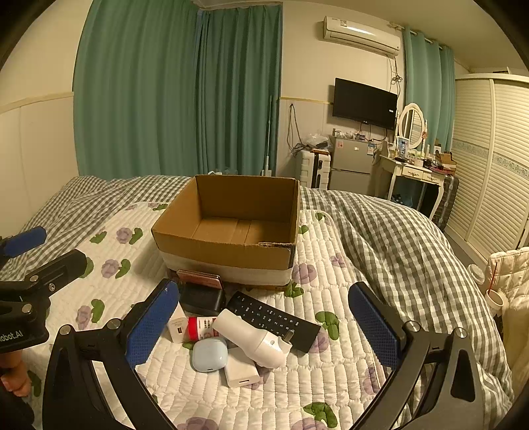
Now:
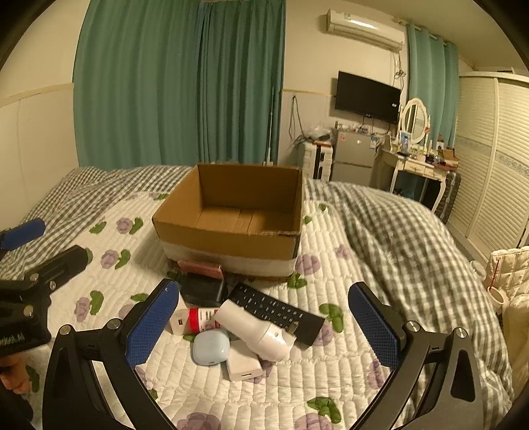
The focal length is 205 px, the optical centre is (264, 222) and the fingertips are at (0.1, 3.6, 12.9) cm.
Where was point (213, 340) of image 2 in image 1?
[211, 348]
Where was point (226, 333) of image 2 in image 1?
[224, 341]
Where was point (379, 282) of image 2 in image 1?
[375, 289]
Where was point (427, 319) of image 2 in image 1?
[422, 325]
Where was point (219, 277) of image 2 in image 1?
[217, 286]
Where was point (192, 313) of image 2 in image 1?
[191, 322]
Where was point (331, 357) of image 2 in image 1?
[327, 364]
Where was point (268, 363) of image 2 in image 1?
[265, 369]
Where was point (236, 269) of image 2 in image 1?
[233, 279]
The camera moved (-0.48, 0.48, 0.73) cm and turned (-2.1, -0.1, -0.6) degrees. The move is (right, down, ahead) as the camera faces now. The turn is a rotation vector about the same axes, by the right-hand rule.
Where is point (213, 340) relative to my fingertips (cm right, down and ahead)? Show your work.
Match in image 1: (211, 348)
Lens distortion: too large to triangulate
Depth ~ 21.4 cm
Right of the camera ~ -6.2 cm
Down from the camera ~ 14.4 cm
From the fingertips = (right, down, depth) - fingertips = (-6.2, 14.4, 21.4) - (0.1, 3.6, 12.9) = (-6.3, 10.8, 8.5) cm
Between the fingers? no
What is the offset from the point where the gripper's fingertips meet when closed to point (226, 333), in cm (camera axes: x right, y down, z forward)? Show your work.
Match in image 1: (224, 341)
Lens distortion: too large to triangulate
Depth ~ 23.1 cm
Right of the camera ~ -4.8 cm
Down from the camera ~ 14.2 cm
From the fingertips = (right, down, depth) - fingertips = (-4.8, 14.2, 23.1) - (0.1, 3.6, 12.9) = (-4.9, 10.6, 10.2) cm
Between the fingers? no
